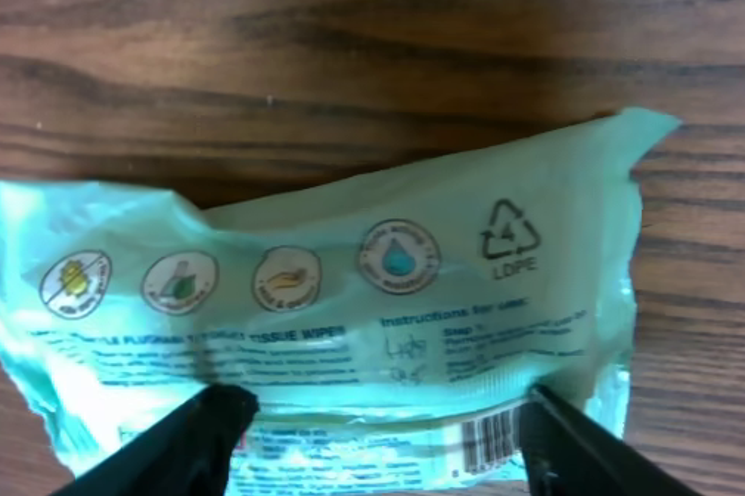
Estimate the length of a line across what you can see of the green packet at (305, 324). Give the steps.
True span ≈ 13.0 cm
Opposite edges: (0, 360), (630, 287)
Apparent span = √((630 − 0)² + (360 − 287)²) = 634 px
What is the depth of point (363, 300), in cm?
8.3
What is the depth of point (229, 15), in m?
0.089
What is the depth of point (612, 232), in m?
0.083
